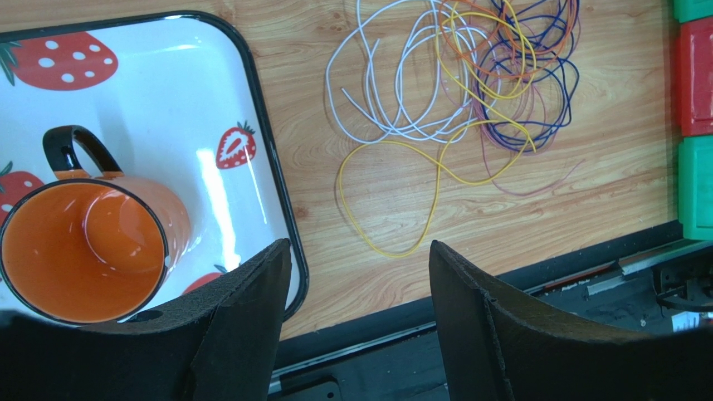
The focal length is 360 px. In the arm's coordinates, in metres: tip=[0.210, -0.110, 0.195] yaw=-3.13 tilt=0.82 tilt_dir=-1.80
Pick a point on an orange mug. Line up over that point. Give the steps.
Orange mug: pixel (92, 251)
Where the gripper would land: (309, 206)
Gap right in the picture ≈ -0.170 m
Gap up in the picture ≈ -0.030 m
Picture right, in the arm's axes = (cos(yaw), sin(yaw)) = (cos(-3.13), sin(-3.13)) = (-1.000, -0.012)
Picture up, in the arm's axes = (-sin(yaw), cos(yaw)) = (0.012, -1.000)
Move = gap right × picture right + gap up × picture up = -0.170 × (-1.000, -0.012) + (-0.030) × (0.012, -1.000) = (0.170, 0.032) m
New position = tip + move = (0.210, -0.110) + (0.170, 0.032) = (0.380, -0.078) m
Length of the move = √(0.170² + 0.032²) = 0.173 m
Lined up before the move (within 0.02 m)? 0.173 ≥ 0.02, so no
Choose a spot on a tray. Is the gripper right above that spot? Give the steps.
Tray: pixel (209, 101)
Where the gripper would land: (309, 206)
Gap right in the picture ≈ -0.083 m
Gap up in the picture ≈ 0.090 m
Picture right, in the arm's axes = (cos(yaw), sin(yaw)) = (cos(-3.13), sin(-3.13)) = (-1.000, -0.012)
Picture up, in the arm's axes = (-sin(yaw), cos(yaw)) = (0.012, -1.000)
Move = gap right × picture right + gap up × picture up = -0.083 × (-1.000, -0.012) + 0.090 × (0.012, -1.000) = (0.084, -0.089) m
New position = tip + move = (0.210, -0.110) + (0.084, -0.089) = (0.294, -0.199) m
Length of the move = √(0.084² + (-0.089)²) = 0.122 m
Lined up (within 0.02 m)? 0.122 ≥ 0.02, so no
